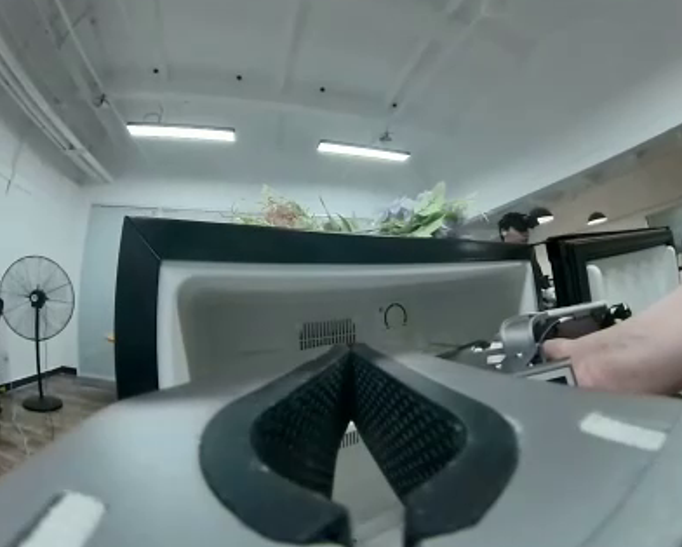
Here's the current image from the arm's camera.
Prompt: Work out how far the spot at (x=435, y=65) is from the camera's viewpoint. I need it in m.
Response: 2.51 meters

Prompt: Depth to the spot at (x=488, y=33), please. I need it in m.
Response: 1.95 meters

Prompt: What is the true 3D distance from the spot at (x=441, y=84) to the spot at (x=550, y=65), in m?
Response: 1.52 meters

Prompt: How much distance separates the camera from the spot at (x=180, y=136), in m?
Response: 2.52 meters

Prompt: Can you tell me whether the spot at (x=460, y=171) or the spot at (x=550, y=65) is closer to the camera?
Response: the spot at (x=550, y=65)

